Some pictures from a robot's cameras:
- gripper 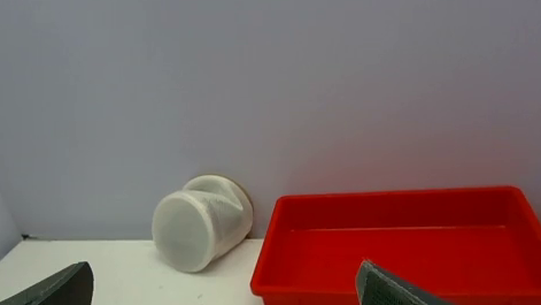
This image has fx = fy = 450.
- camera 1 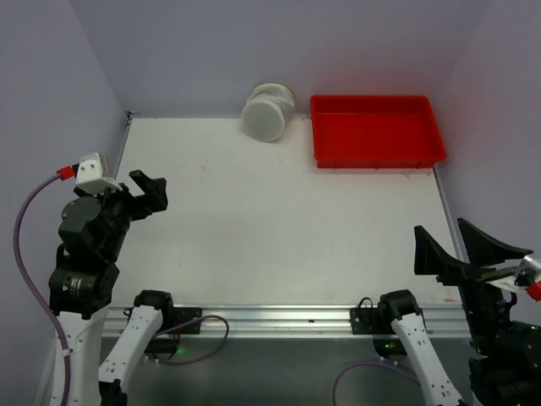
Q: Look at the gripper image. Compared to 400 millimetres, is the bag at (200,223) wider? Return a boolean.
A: False
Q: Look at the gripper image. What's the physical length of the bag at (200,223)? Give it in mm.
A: 214
